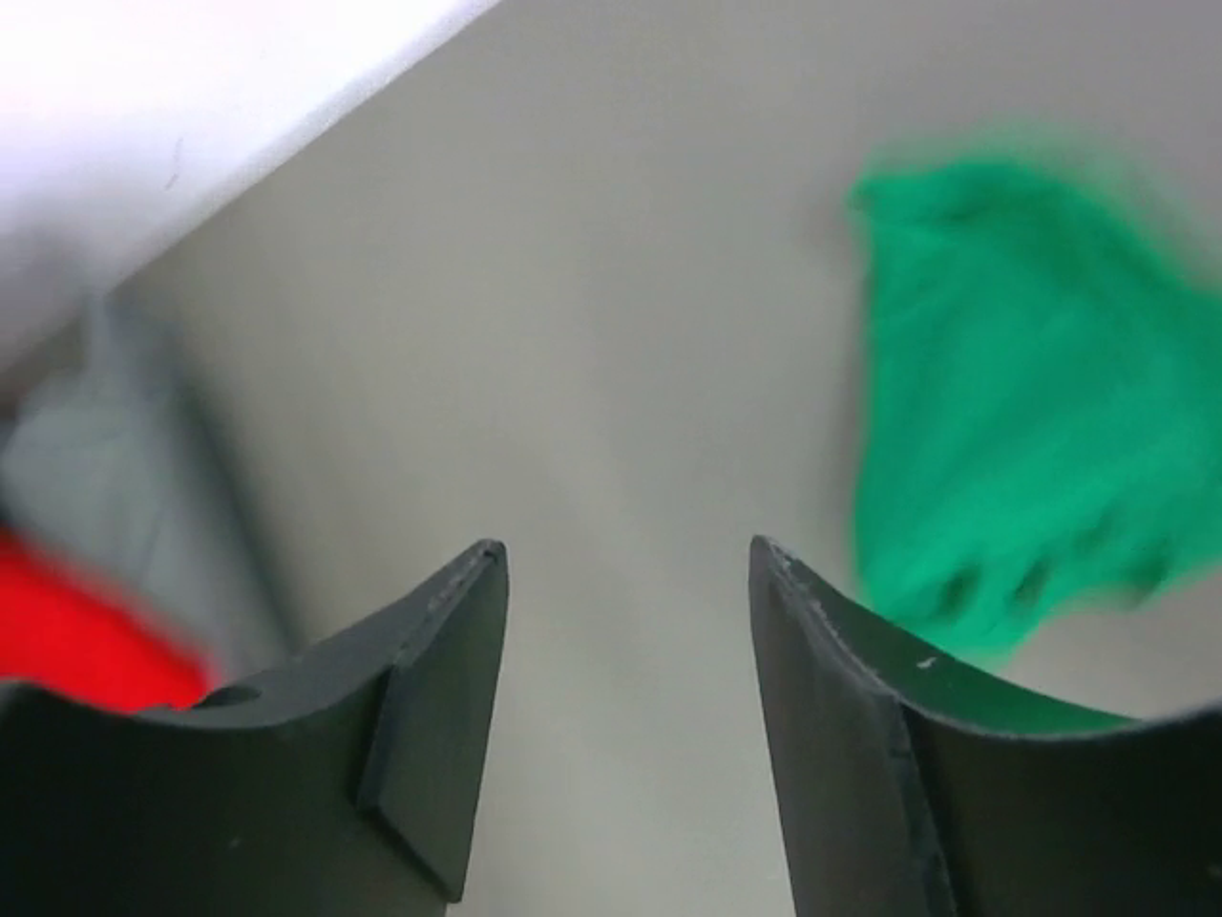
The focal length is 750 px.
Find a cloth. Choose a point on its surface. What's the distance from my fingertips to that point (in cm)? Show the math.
Where the fingertips would meet: pixel (625, 556), depth ≈ 14.9 cm
Cloth: pixel (1041, 467), depth ≈ 32.5 cm
Ahead = object depth - fingertip depth = 32.5 - 14.9 = 17.6 cm
Right of the fingertips ≈ 18.4 cm
Down from the fingertips ≈ -1.6 cm
Total distance = √(ahead² + right² + down²) = √(17.6² + 18.4² + (-1.6)²) = 25.5 cm
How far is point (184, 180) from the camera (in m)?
0.46
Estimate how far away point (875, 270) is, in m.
0.35
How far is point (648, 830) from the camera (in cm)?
36.8
